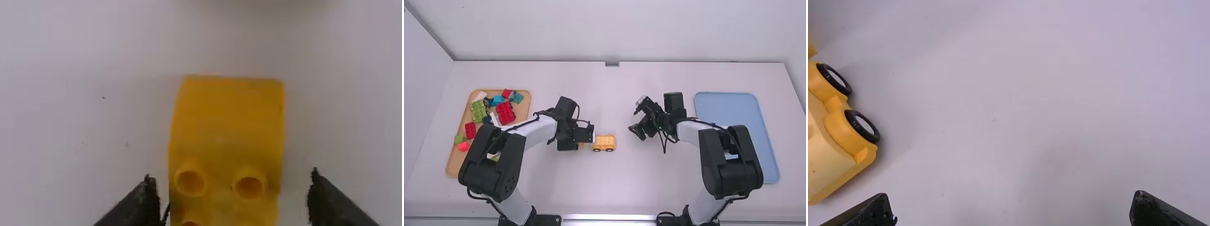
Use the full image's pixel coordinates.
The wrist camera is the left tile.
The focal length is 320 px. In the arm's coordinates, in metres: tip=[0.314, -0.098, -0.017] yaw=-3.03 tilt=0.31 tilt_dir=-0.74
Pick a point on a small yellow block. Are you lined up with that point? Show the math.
Small yellow block: at (226, 163)
Spot straight below the gripper: (230, 195)
Offset right in the picture ≈ 0.002 m
Offset up in the picture ≈ 0.015 m
Picture right, in the arm's axes = (cos(yaw), sin(yaw)) = (cos(-3.03), sin(-3.03)) = (-0.994, -0.111)
Picture up, in the arm's axes = (-sin(yaw), cos(yaw)) = (0.111, -0.994)
Move = offset right · picture right + offset up · picture up = 0.002 · (-0.994, -0.111) + 0.015 · (0.111, -0.994) = (0.000, -0.015) m
Goal = tip + move = (0.314, -0.098) + (0.000, -0.015) = (0.314, -0.113) m
Length of the move = √(0.000² + (-0.015)²) = 0.015 m
Lined up (within 0.02 m)? 0.015 < 0.02, so yes
